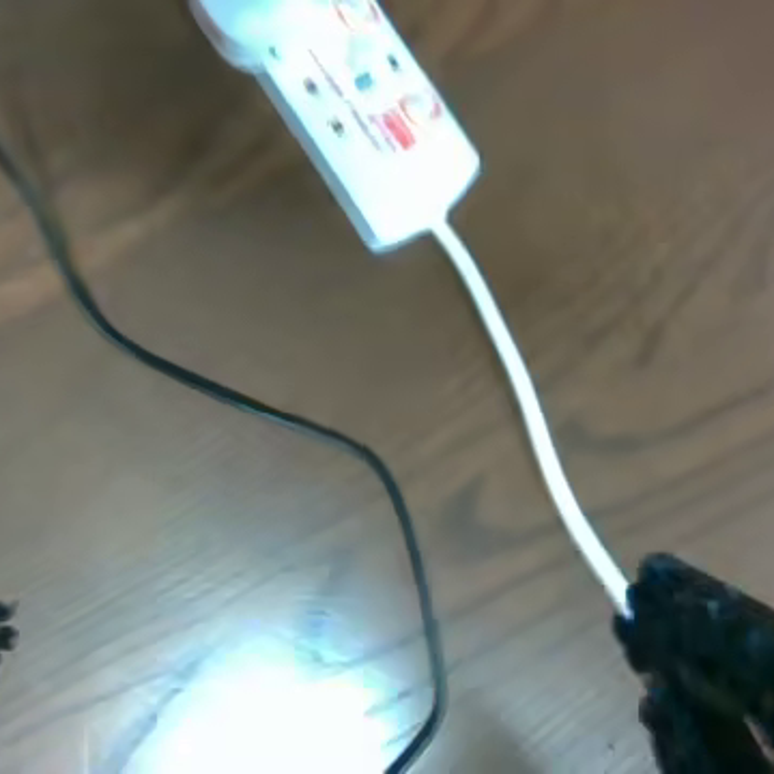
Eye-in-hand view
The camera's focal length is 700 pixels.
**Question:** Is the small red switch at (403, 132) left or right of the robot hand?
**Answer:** The answer is right.

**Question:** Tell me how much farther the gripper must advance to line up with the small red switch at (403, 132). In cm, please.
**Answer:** Roughly 27.1 cm ahead of the tips.

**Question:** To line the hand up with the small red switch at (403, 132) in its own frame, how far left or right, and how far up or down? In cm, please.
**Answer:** Move the gripper 5.1 cm to the right and 4.3 cm up.

